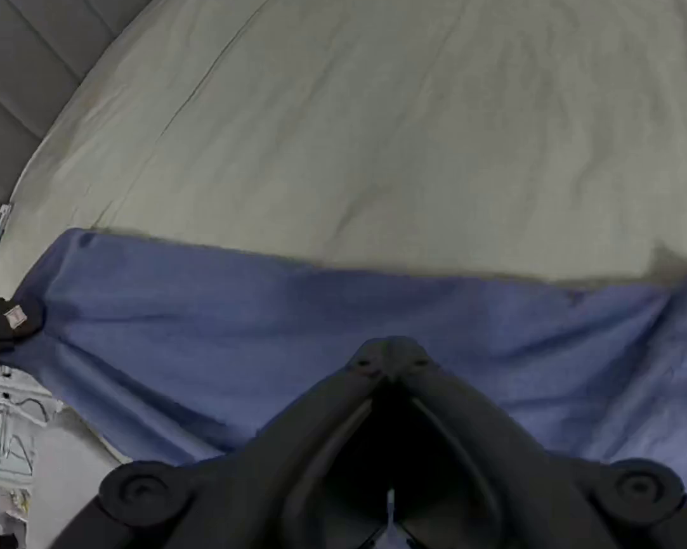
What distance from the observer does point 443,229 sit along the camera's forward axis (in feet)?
0.644

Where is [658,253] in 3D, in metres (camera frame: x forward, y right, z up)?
(0.143, 0.166, 0.001)

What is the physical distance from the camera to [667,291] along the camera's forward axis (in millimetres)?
134

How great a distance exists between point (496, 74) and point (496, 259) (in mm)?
142

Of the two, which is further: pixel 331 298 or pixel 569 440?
pixel 331 298

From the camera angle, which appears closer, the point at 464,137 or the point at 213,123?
the point at 464,137

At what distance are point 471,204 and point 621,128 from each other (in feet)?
0.380

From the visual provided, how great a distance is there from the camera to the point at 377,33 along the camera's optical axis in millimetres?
272

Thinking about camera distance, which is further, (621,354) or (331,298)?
(331,298)

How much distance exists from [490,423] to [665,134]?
8.81 inches

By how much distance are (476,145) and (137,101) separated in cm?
44.1

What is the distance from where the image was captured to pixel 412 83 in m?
0.238

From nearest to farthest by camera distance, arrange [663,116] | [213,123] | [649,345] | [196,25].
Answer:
[649,345] < [663,116] < [213,123] < [196,25]

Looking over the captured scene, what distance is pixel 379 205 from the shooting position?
0.216m

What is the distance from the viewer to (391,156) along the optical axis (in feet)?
0.736

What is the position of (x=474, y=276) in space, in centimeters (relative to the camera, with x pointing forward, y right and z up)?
(18.2, 6.8, -0.3)

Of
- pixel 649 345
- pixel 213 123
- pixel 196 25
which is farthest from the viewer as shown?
pixel 196 25

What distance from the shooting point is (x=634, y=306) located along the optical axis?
138 millimetres

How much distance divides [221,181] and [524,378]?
0.827ft

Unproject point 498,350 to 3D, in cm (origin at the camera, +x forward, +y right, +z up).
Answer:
(16.2, 7.2, -3.9)

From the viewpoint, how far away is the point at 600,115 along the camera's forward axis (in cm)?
17.5

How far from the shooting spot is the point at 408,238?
203 mm

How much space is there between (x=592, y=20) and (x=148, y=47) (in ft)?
2.135
